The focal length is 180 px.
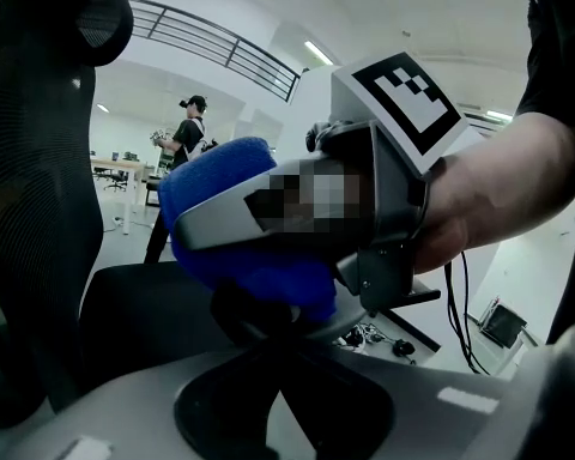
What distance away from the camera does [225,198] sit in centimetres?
11.2

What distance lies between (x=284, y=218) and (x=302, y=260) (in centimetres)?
3.2

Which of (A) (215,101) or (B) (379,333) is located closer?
(B) (379,333)

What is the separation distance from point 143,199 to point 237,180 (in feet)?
13.38

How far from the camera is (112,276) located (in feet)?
1.27

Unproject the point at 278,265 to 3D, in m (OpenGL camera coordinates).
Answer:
(-0.006, -0.024, -0.121)

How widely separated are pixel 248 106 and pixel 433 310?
14.031 feet

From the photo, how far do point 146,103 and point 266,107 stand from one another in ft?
11.51

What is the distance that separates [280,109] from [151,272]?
13.567 ft

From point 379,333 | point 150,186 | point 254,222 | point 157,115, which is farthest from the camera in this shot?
point 157,115

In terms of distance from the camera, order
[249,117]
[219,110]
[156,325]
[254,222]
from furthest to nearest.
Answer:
[219,110]
[249,117]
[156,325]
[254,222]

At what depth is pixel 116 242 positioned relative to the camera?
1365mm

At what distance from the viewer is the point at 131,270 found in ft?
1.45

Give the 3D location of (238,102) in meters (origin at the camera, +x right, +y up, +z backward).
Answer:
(-0.910, 2.535, -3.167)

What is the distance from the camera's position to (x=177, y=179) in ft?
0.41

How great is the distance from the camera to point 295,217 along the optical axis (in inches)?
4.39

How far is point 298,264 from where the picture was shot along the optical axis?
0.12 metres

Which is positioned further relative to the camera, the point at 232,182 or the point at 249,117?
the point at 249,117

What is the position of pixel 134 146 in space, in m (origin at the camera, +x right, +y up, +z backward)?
(-5.281, 3.118, -4.980)

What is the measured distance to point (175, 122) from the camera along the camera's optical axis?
5.34m

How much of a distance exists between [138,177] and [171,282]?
2.54 metres

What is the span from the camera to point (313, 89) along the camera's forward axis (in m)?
3.18

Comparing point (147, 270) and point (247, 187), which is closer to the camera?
point (247, 187)
